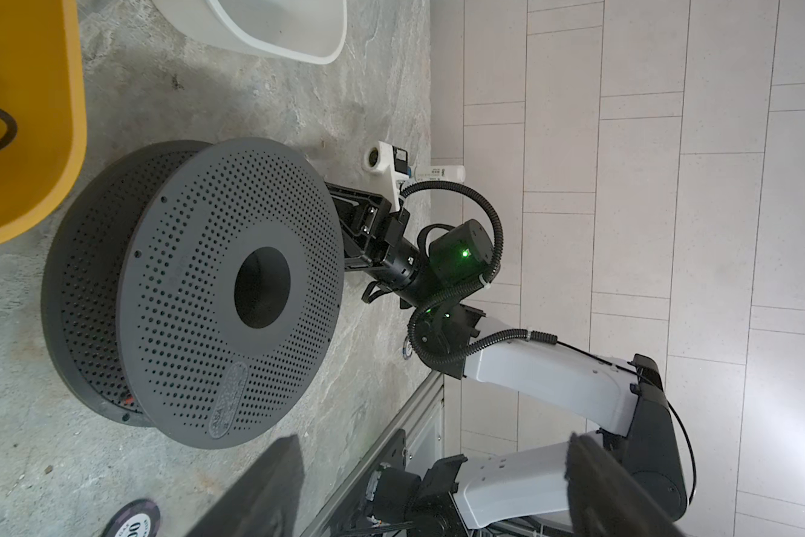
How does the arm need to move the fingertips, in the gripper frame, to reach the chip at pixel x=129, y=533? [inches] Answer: left: 8.0 in, down: 8.2 in, forward: 3.8 in
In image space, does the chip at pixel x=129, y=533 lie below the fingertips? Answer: yes
